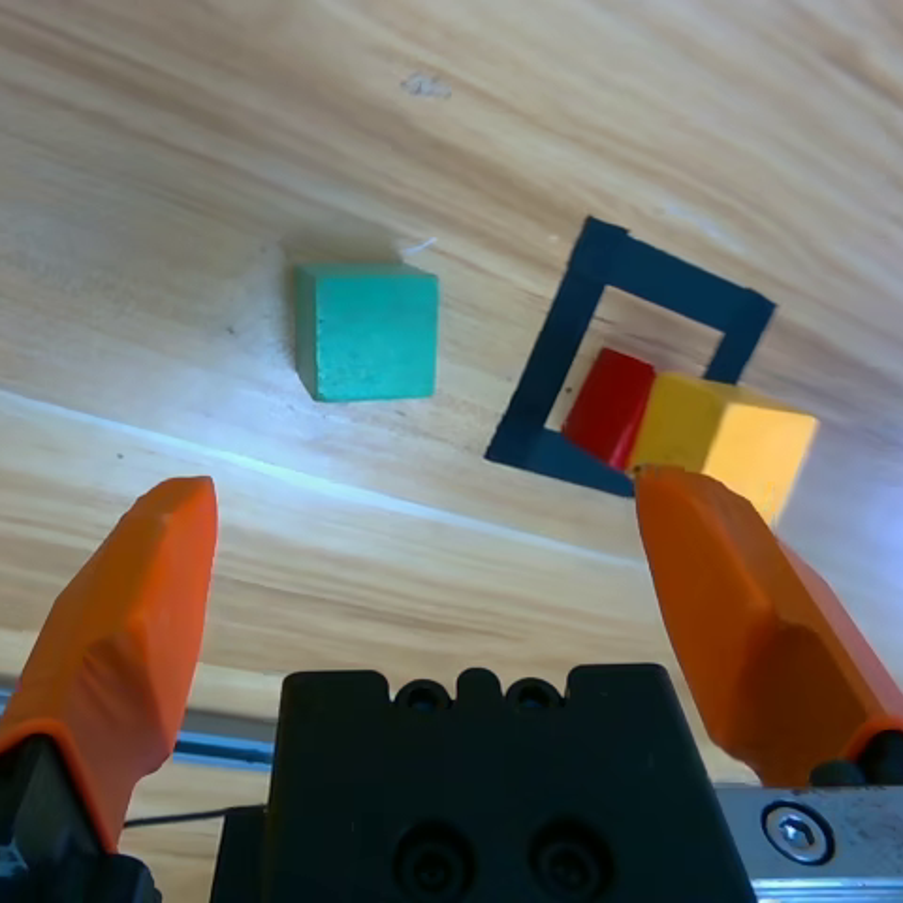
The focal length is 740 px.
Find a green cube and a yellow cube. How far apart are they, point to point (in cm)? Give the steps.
Green cube: at (365, 315), depth ≈ 23.2 cm
Yellow cube: at (719, 431), depth ≈ 23.3 cm
Gap across the image ≈ 11.8 cm
Depth gap = 23.3 − 23.2 = 0.1 cm
Distance = √(gap across the image² + depth gap²) = √(11.8² + 0.1²) = 11.8 cm
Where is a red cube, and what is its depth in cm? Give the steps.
Pixel: (602, 422)
Opposite edges: (590, 452), (637, 360)
Size in pixels = √((637 − 590)² + (452 − 360)²) = 103 px
True size ≈ 3.9 cm
Depth = focal length × true size / size in pixels = 740 × 3.9 / 103 = 28.0 cm
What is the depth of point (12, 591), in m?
0.276
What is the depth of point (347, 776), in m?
0.068
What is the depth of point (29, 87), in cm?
22.3
